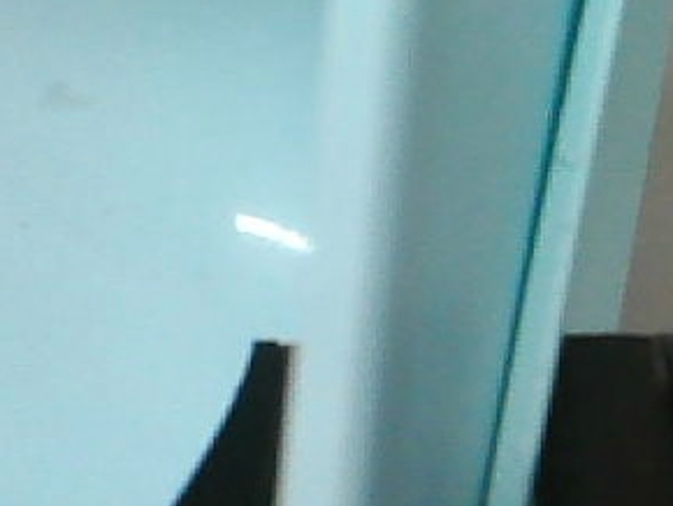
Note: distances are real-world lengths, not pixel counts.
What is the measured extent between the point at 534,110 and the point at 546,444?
3.0 cm

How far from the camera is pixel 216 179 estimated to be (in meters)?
0.201

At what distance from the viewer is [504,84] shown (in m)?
0.093

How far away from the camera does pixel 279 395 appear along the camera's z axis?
0.104 m

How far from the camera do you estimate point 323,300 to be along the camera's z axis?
73 mm

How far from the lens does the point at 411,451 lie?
0.265ft

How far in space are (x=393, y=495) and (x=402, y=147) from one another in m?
0.024

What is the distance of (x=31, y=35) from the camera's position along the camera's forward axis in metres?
0.205

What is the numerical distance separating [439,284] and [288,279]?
4.85 inches

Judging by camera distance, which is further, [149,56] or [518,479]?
[149,56]

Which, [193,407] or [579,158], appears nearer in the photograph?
[579,158]

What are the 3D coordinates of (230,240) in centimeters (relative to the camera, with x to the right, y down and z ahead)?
(-1.8, -0.2, 20.3)

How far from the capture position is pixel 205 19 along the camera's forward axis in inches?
7.85

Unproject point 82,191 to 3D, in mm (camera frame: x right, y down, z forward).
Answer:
(-44, -11, 205)

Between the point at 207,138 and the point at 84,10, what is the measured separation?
0.031 metres

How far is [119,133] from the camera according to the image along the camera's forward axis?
0.664 feet

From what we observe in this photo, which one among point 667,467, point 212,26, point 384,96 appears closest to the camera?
point 384,96
